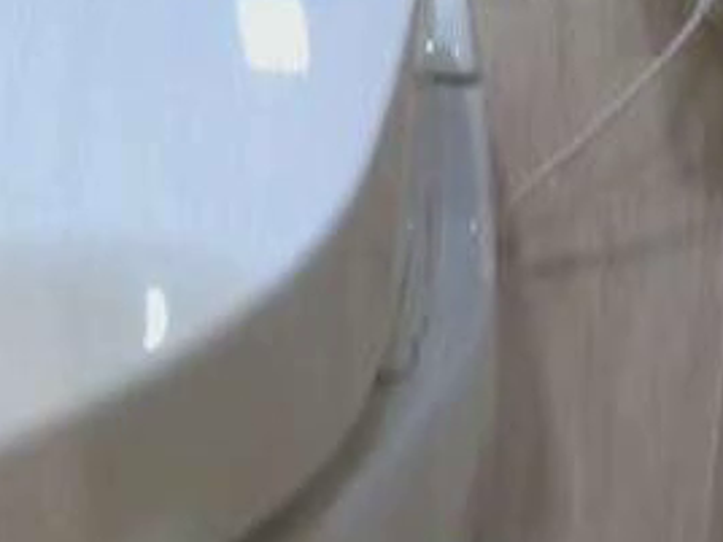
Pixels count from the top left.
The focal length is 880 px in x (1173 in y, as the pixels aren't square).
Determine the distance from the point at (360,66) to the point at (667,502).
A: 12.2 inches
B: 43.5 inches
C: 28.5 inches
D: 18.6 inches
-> D
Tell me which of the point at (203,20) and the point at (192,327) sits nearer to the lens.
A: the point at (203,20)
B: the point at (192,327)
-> B
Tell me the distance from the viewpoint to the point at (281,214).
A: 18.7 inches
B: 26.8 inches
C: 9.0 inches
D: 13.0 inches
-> D
